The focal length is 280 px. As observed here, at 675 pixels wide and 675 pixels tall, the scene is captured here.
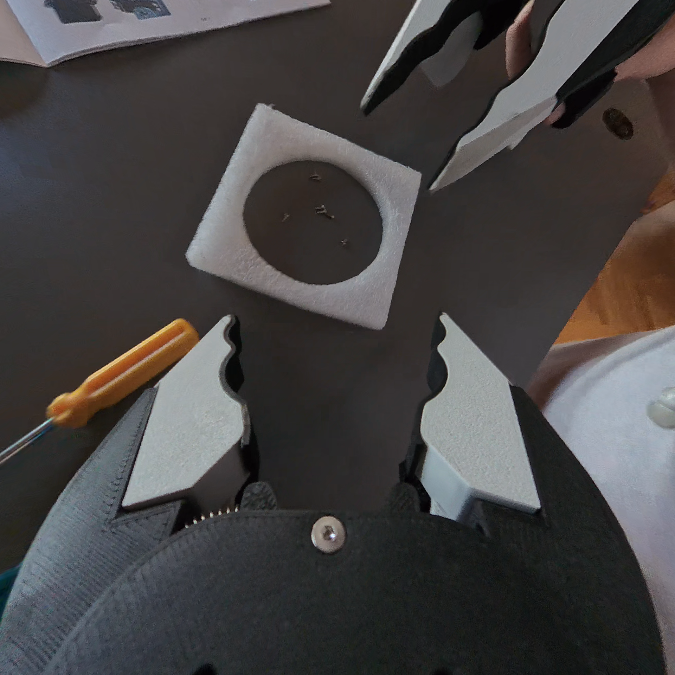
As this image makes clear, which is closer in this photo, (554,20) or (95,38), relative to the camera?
(554,20)

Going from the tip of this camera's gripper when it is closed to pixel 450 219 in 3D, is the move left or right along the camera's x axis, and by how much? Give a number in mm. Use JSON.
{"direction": "right", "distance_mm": 84}

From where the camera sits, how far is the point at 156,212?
0.546ft

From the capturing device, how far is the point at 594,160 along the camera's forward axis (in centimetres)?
25.3

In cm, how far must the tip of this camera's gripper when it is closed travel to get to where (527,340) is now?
14.3

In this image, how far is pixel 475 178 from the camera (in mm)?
221

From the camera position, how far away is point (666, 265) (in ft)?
5.951

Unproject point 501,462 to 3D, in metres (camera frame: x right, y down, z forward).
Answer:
(0.038, 0.029, 0.066)

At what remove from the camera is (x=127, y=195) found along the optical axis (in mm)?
165

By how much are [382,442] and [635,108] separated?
1.354 ft

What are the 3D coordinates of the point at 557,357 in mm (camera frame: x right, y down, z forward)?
(175, 16, 225)

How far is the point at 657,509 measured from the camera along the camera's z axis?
0.435 feet

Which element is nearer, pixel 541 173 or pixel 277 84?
pixel 277 84

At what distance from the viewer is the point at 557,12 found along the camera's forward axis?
128 mm

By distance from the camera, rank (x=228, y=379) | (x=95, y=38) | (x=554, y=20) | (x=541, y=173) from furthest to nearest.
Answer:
1. (x=541, y=173)
2. (x=95, y=38)
3. (x=554, y=20)
4. (x=228, y=379)

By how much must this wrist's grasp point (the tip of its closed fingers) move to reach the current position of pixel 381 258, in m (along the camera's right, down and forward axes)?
(0.029, -0.036, 0.027)

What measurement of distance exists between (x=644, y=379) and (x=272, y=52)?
328 mm

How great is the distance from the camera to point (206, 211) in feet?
0.531

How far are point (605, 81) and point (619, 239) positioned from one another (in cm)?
14.4

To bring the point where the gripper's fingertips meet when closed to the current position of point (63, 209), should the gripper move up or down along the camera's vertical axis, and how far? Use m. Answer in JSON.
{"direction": "up", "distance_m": 0.056}

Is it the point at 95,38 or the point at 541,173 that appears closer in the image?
the point at 95,38

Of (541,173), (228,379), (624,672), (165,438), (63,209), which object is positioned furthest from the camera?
(541,173)

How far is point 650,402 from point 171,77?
350 mm

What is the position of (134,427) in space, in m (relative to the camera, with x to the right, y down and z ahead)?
(-0.054, 0.024, 0.075)

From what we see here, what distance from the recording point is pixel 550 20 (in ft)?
0.426

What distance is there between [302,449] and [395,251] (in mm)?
132

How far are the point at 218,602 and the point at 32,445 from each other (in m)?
0.154
